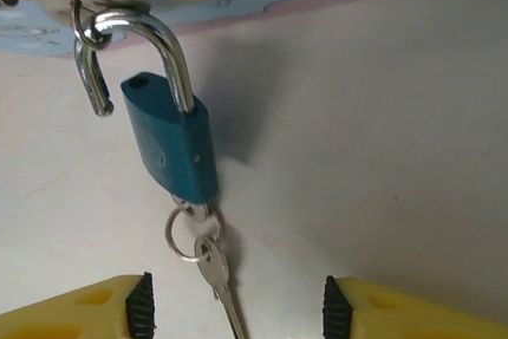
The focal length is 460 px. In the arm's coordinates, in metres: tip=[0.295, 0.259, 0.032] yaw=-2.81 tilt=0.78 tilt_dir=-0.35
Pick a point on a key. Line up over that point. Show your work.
Key: at (225, 293)
Where the gripper would land: (286, 277)
Offset right in the picture ≈ -0.016 m
Offset up in the picture ≈ -0.006 m
Picture right, in the arm's axes = (cos(yaw), sin(yaw)) = (cos(-2.81), sin(-2.81)) = (-0.946, -0.326)
Picture up, in the arm's axes = (-sin(yaw), cos(yaw)) = (0.326, -0.946)
Move = offset right × picture right + offset up × picture up = -0.016 × (-0.946, -0.326) + (-0.006) × (0.326, -0.946) = (0.013, 0.011) m
Target = tip + move = (0.295, 0.259) + (0.013, 0.011) = (0.308, 0.270) m
Length of the move = √(0.013² + 0.011²) = 0.017 m
Lined up to begin with (within 0.02 m)? 0.017 < 0.02, so yes
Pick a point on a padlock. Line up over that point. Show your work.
Padlock: at (174, 139)
Where the gripper would land: (286, 277)
Offset right in the picture ≈ -0.014 m
Offset up in the picture ≈ 0.032 m
Picture right, in the arm's axes = (cos(yaw), sin(yaw)) = (cos(-2.81), sin(-2.81)) = (-0.946, -0.326)
Picture up, in the arm's axes = (-sin(yaw), cos(yaw)) = (0.326, -0.946)
Move = offset right × picture right + offset up × picture up = -0.014 × (-0.946, -0.326) + 0.032 × (0.326, -0.946) = (0.024, -0.026) m
Target = tip + move = (0.295, 0.259) + (0.024, -0.026) = (0.319, 0.233) m
Length of the move = √(0.024² + (-0.026)²) = 0.035 m
Lined up to begin with (within 0.02 m)? 0.035 ≥ 0.02, so no
